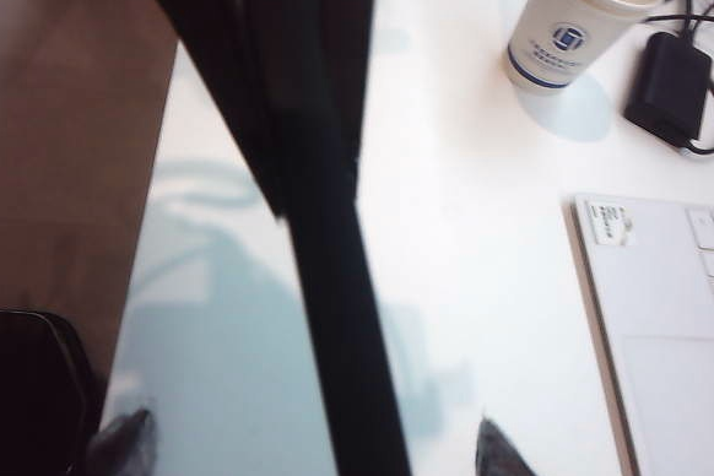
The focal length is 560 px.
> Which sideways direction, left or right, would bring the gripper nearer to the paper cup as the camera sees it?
right
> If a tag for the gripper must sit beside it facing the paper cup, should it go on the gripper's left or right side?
right
